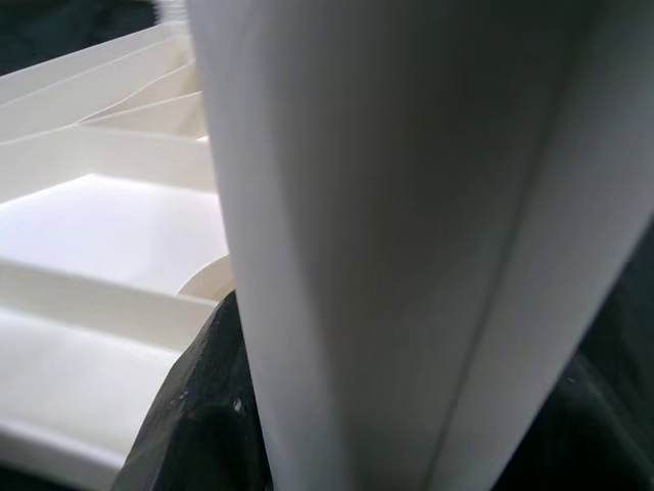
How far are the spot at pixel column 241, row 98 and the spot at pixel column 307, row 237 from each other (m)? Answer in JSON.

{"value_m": 0.021}

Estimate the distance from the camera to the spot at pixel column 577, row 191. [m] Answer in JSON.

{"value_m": 0.053}

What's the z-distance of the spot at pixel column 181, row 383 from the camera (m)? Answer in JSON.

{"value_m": 0.061}

